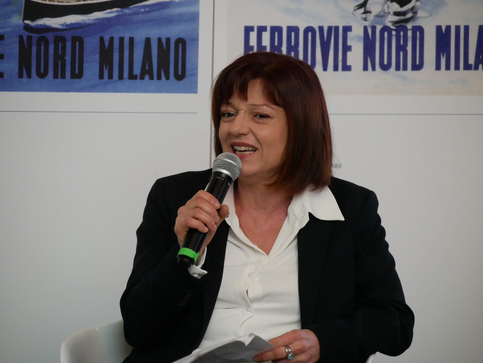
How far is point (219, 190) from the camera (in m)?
6.89
